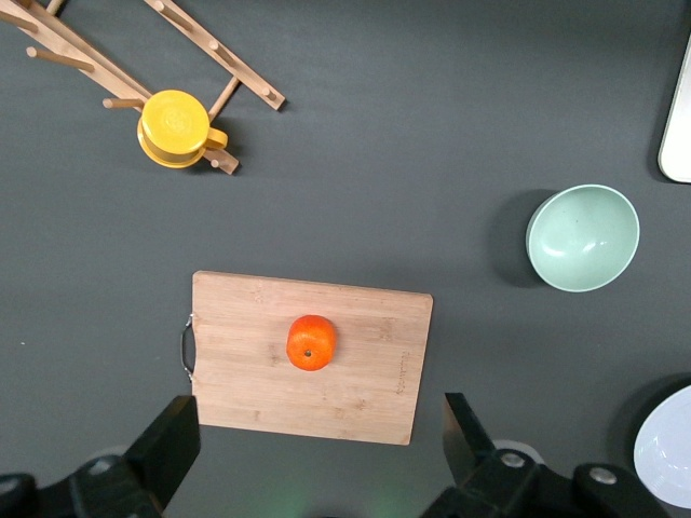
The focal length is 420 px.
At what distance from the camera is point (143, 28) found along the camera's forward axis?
1.670ft

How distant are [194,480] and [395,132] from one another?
2.025ft

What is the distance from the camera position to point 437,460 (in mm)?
651

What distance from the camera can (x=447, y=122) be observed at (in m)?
0.531

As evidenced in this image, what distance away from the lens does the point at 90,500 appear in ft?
0.297

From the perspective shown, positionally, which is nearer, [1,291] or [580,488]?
[580,488]

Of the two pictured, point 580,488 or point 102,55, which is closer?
point 580,488

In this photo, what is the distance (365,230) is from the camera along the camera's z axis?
566mm

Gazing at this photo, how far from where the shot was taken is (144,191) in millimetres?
558

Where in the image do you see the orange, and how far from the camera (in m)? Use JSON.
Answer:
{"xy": [311, 342], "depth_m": 0.533}

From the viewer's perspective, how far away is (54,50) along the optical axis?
0.482 meters

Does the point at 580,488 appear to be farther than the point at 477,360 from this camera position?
No

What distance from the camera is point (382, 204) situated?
55.8 cm

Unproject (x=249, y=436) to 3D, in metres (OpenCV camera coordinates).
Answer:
(-0.153, 0.269, 0.646)

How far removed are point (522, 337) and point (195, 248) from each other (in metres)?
0.478

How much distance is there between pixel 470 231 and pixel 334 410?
0.325 metres

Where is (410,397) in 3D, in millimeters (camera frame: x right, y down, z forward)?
(91, 197, 612)

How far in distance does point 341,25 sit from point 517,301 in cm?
43.0
